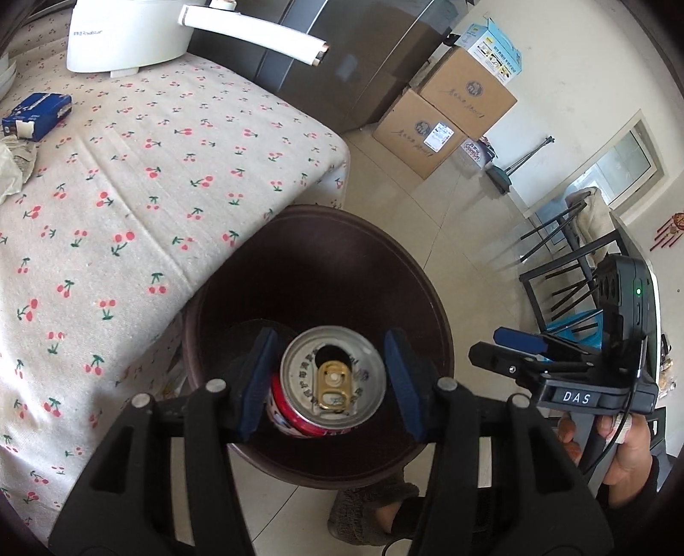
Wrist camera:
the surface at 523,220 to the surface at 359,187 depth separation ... 1172 mm
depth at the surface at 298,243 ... 284 mm
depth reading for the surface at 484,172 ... 1981 mm
